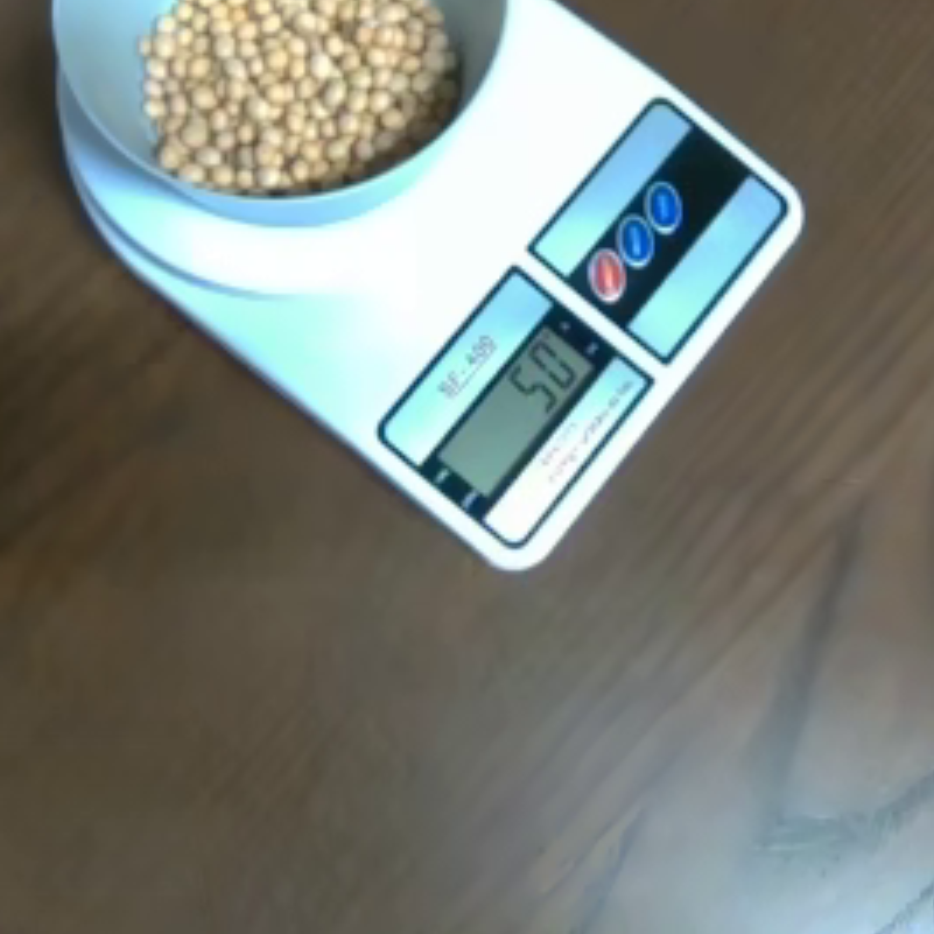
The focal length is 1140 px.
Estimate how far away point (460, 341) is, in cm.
34.0
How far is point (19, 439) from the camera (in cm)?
35.6
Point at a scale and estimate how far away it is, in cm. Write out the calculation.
Position in the image: (480, 323)
Endpoints: (260, 372), (557, 5)
Size in pixels = sqrt((557 - 260)**2 + (372 - 5)**2) = 472 px
Physical size ~ 15.2 cm
Distance = focal length * physical size / size in pixels = 1140 * 15.2 / 472 = 36.7 cm
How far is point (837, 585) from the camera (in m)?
0.347
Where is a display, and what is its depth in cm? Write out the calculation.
Position in the image: (529, 397)
Endpoints: (462, 478), (568, 348)
Size in pixels = sqrt((568 - 462)**2 + (478 - 348)**2) = 168 px
Physical size ~ 5.1 cm
Distance = focal length * physical size / size in pixels = 1140 * 5.1 / 168 = 34.6 cm
